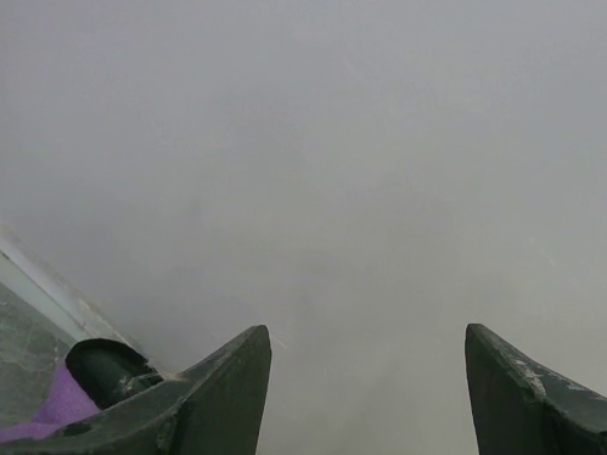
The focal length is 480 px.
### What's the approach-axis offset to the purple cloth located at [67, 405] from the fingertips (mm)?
47 mm

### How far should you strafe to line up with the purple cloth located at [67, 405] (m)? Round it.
0.19 m to the left

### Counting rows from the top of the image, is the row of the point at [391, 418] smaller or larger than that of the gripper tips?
larger

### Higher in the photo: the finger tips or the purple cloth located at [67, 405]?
the finger tips

